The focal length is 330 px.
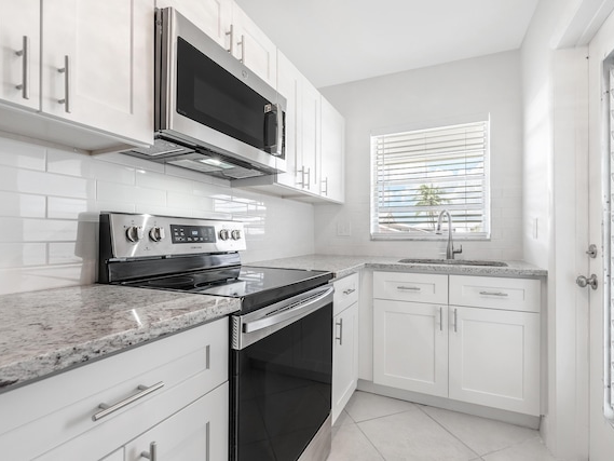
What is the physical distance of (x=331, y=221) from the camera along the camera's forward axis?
306 cm

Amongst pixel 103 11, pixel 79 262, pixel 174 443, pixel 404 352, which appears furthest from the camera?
pixel 404 352

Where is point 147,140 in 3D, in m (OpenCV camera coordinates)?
(-0.53, -0.30, 1.12)

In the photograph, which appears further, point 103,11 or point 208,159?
point 208,159

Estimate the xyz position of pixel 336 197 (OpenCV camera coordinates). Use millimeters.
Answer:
(249, -284, 2809)

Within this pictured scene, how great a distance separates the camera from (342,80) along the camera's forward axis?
303 centimetres

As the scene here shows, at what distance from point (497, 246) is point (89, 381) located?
104 inches

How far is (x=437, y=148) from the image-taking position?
275 cm

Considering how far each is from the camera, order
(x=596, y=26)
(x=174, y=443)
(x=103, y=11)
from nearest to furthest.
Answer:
(x=174, y=443)
(x=103, y=11)
(x=596, y=26)

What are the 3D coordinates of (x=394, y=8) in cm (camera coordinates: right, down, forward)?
(55, -139, 206)

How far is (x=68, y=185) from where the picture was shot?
46.9 inches

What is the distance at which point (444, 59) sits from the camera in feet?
8.70

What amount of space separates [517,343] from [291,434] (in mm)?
1420

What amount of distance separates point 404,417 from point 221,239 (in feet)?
5.11

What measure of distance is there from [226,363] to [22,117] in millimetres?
862

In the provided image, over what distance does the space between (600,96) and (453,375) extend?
166cm

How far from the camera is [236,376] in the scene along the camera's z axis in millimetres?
979

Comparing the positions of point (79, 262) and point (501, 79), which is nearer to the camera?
point (79, 262)

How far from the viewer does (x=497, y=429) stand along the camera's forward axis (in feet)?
6.30

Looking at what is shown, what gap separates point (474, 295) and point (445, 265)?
264mm

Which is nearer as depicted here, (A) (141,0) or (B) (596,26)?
(A) (141,0)

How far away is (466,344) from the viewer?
2.01 meters

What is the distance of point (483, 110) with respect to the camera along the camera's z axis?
2.57 metres
